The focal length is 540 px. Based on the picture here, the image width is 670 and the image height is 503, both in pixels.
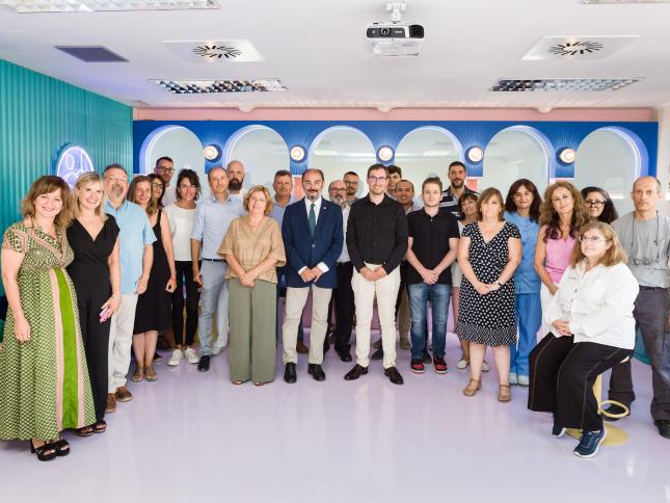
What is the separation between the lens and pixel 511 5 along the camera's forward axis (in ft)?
12.8

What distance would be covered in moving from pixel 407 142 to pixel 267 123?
812cm

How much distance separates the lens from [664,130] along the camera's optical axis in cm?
797

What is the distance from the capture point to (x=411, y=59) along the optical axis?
216 inches

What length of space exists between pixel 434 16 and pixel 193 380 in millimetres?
3649

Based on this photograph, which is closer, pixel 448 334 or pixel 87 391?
pixel 87 391

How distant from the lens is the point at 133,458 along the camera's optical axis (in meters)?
3.34

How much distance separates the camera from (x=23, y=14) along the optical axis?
4.13 m

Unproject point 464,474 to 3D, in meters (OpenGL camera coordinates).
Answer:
(0.77, -1.32, -3.18)

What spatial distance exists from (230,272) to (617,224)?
313cm

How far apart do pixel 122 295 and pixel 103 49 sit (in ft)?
8.46

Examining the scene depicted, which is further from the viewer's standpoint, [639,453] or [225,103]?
[225,103]

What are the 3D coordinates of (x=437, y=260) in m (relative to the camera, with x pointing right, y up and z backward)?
(0.94, -0.08, -4.90)

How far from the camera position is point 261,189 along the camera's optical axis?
4.58m

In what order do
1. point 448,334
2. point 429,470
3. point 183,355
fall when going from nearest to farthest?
point 429,470
point 183,355
point 448,334

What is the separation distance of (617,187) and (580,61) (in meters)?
7.93

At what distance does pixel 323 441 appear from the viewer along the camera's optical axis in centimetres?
359

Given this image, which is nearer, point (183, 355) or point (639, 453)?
point (639, 453)

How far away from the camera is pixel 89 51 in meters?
5.22

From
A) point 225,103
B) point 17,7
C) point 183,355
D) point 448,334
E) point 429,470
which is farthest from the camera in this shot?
point 225,103

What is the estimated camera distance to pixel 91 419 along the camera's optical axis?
3520 mm

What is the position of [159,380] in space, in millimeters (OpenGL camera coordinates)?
(-1555, -1146, -4779)

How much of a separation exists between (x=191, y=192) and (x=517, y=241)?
3079mm
